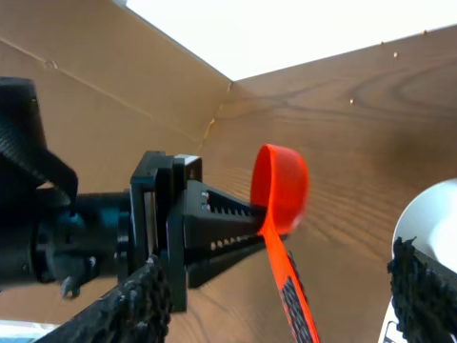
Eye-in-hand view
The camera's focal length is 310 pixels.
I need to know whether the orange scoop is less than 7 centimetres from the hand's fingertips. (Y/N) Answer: N
